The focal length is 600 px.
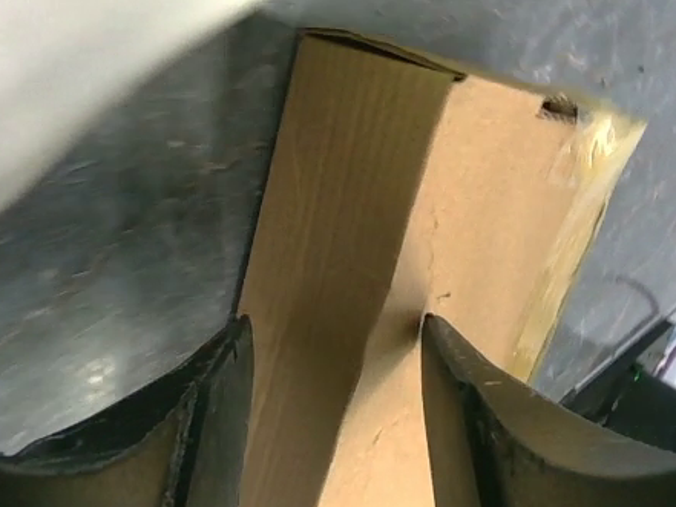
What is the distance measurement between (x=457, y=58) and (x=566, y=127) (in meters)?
0.050

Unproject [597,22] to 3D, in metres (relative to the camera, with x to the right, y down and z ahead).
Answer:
(0.103, -0.092, 0.237)

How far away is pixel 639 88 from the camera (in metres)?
0.292

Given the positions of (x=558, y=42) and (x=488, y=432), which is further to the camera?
(x=558, y=42)

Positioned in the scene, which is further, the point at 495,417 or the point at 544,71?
the point at 544,71

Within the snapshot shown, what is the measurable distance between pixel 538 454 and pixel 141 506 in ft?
0.151

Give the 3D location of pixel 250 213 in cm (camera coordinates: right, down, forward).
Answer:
(-2.3, -1.0, 15.9)

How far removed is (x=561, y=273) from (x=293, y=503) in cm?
10.7

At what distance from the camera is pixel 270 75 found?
0.144 metres

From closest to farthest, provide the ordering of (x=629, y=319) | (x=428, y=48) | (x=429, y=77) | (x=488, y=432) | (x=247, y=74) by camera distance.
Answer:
1. (x=488, y=432)
2. (x=429, y=77)
3. (x=247, y=74)
4. (x=428, y=48)
5. (x=629, y=319)

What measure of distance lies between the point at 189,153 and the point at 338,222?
3.8cm

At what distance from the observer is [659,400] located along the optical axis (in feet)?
1.533

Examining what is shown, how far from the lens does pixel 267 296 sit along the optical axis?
15.6 centimetres

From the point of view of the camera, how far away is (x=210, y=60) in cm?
13.2

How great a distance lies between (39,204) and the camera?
120 millimetres

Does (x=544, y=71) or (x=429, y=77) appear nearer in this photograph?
(x=429, y=77)

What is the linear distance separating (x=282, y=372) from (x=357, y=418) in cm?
2.3

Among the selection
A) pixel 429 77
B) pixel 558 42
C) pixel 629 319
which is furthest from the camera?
pixel 629 319

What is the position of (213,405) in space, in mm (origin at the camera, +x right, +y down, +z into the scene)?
(-22, 26, 104)

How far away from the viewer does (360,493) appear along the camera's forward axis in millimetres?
158

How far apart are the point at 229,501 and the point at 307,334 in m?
0.043

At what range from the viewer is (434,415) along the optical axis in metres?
0.121

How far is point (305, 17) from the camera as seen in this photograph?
144mm
